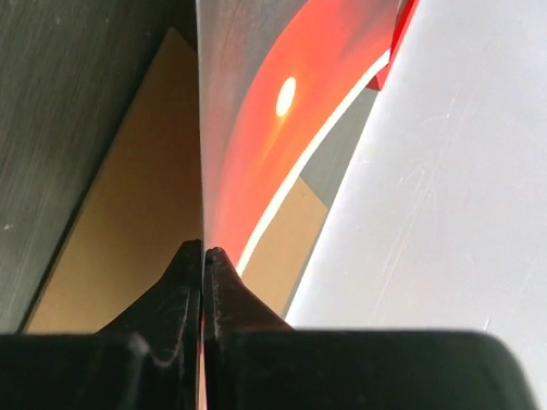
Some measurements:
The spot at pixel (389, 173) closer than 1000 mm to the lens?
Yes
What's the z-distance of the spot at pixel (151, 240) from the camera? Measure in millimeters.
252 mm
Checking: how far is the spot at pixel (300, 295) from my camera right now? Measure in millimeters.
657 mm
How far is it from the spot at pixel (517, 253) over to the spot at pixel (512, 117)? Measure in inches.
6.3 in
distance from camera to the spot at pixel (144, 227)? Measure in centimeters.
24.0 cm
